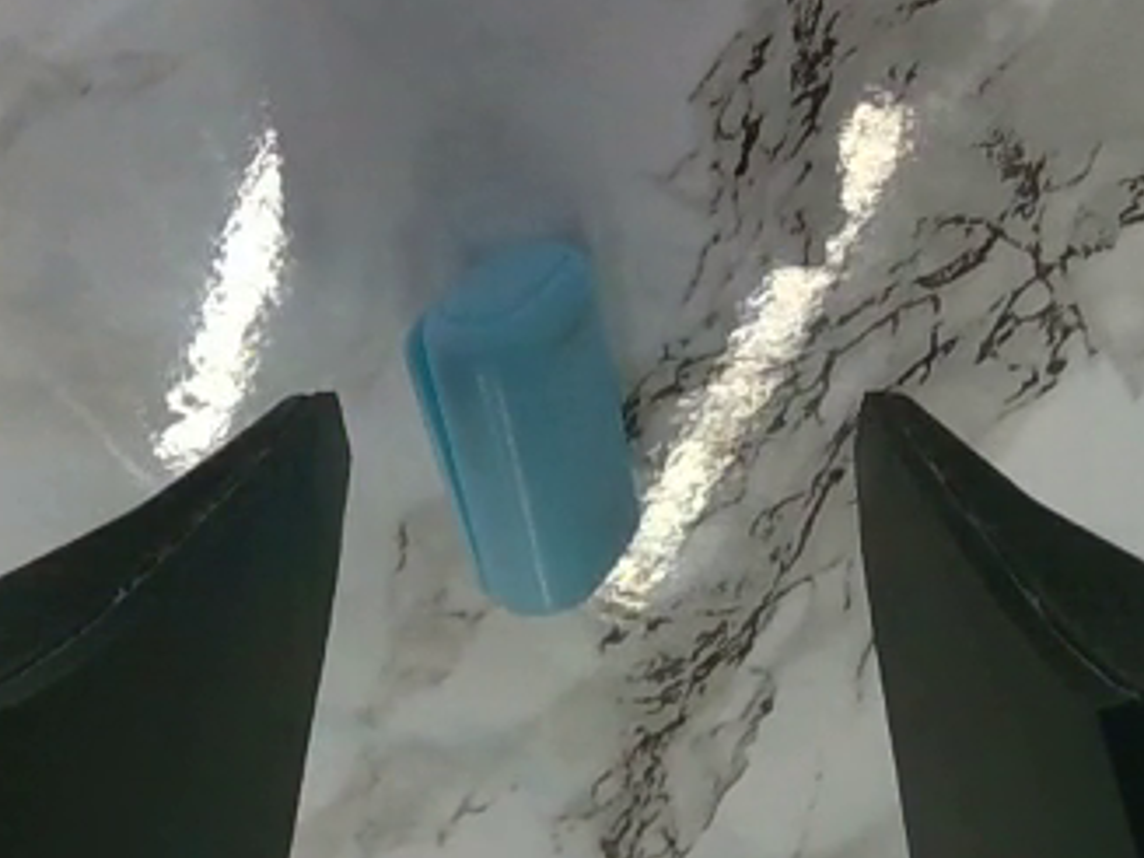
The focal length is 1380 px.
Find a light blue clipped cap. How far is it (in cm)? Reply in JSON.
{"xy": [512, 358], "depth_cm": 14.7}
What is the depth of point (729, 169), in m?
0.16
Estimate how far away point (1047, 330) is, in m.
0.17
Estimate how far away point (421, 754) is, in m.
0.20
